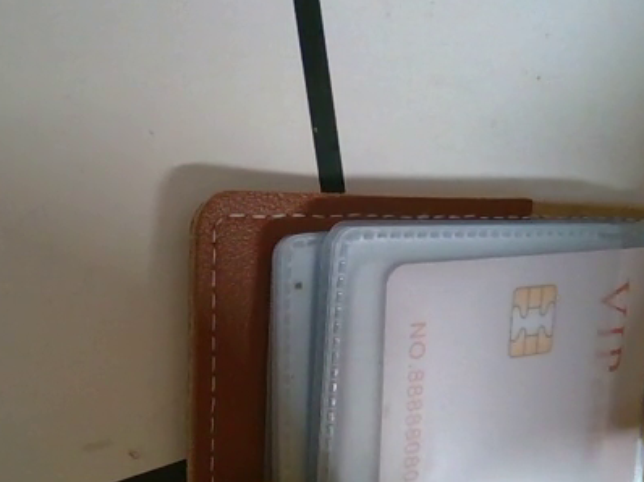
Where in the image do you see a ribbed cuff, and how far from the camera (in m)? I can't see the ribbed cuff here.
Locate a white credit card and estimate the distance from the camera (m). (494,411), 0.099 m
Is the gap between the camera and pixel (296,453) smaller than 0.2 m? Yes
